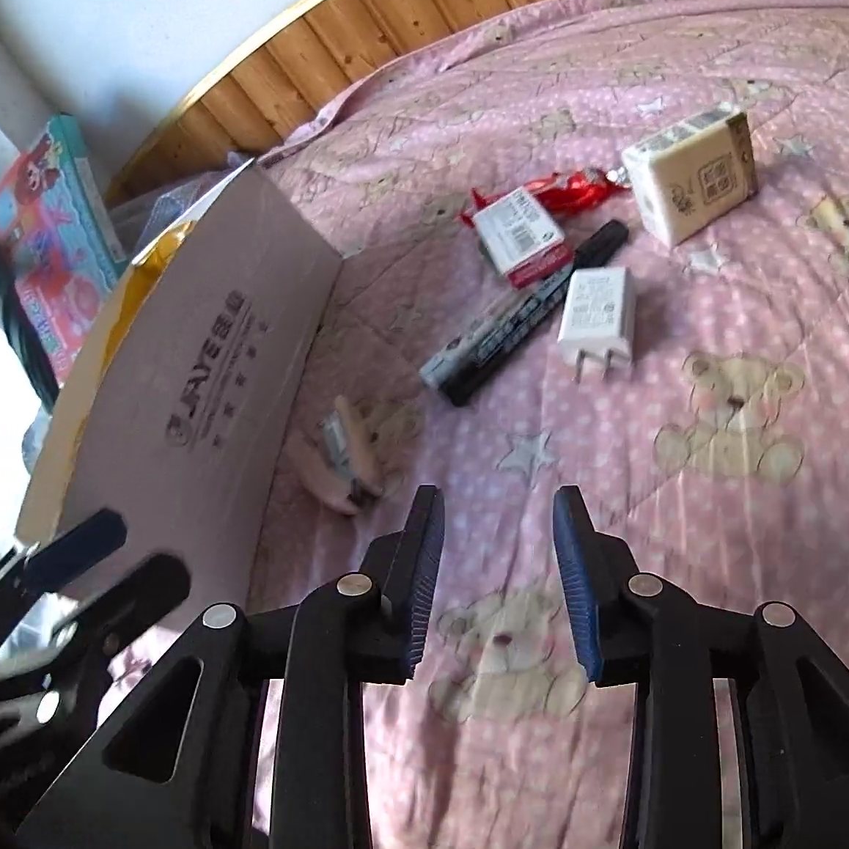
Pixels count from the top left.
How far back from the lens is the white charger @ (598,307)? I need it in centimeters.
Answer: ~19.3 centimetres
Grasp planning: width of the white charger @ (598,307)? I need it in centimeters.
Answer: ~3.1 centimetres
